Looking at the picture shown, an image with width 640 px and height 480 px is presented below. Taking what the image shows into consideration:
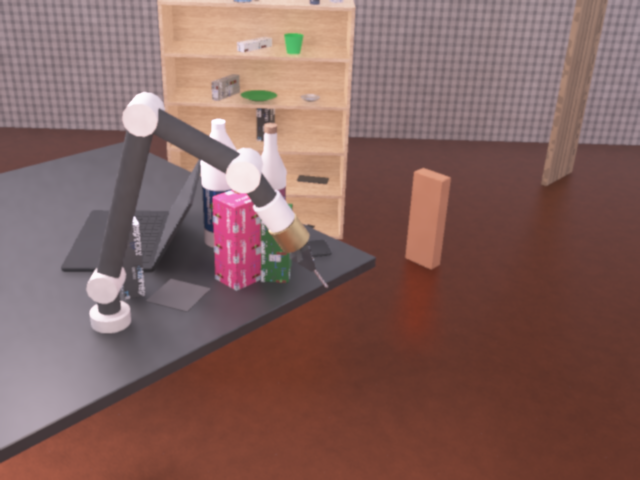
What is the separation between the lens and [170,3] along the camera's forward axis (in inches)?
118.58

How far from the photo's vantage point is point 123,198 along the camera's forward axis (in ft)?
4.355

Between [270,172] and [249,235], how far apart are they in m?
0.211

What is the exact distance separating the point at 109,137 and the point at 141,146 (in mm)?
3602

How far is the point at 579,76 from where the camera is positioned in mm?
4033

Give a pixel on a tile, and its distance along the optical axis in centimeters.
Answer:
[178,295], 158.3 centimeters

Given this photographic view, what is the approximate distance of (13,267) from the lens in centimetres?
167.0

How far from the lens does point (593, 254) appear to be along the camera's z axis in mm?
3484

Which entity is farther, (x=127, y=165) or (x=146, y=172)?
(x=146, y=172)

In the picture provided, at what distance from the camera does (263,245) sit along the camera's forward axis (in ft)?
5.280

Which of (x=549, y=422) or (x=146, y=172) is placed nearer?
(x=146, y=172)

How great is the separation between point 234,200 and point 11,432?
628 mm

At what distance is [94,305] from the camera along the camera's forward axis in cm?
154.1

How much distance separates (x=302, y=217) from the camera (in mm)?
3702

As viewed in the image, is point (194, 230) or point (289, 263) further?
point (194, 230)

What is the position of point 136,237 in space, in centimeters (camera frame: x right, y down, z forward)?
(-38.4, -0.5, 151.2)

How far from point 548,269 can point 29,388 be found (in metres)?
2.582

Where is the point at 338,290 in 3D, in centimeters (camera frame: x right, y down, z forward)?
(7.9, 21.7, 310.6)
